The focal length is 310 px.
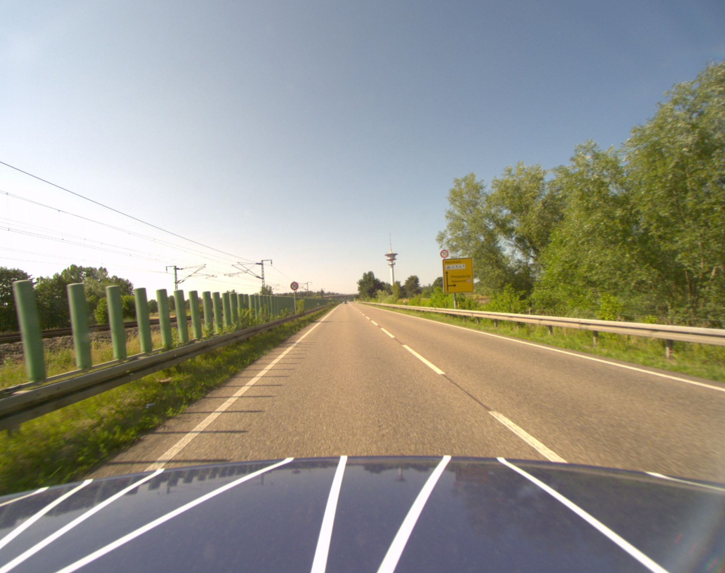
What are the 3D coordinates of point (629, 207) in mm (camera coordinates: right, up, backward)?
(13005, 3788, -16112)

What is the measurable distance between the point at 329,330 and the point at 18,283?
102 meters

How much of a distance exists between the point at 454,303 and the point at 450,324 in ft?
24.7

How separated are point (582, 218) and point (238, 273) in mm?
41621

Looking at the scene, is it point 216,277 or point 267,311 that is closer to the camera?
point 267,311

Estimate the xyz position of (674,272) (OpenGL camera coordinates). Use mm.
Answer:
(12208, 490, -12870)

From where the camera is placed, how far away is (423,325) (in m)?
18.2

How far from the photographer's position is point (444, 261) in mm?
22622

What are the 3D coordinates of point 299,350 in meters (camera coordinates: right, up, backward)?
(-2.14, -2.16, -9.98)

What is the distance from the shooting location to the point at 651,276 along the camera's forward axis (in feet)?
37.9

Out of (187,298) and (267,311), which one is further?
(267,311)

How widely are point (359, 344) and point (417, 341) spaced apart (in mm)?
2222

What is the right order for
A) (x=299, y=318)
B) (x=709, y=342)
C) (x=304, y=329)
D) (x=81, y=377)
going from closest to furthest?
(x=81, y=377) → (x=709, y=342) → (x=304, y=329) → (x=299, y=318)

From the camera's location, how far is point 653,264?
12.2 meters

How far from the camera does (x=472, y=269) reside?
73.7ft

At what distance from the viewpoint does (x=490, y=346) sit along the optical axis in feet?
33.5

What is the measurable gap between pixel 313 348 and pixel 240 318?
2828mm

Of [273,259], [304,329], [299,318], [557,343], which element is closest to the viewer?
[557,343]

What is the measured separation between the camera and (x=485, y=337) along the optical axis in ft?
39.8

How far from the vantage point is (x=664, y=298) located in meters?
11.8

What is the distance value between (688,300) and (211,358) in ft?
53.5

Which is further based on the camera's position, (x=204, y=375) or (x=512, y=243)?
(x=512, y=243)

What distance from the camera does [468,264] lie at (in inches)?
887
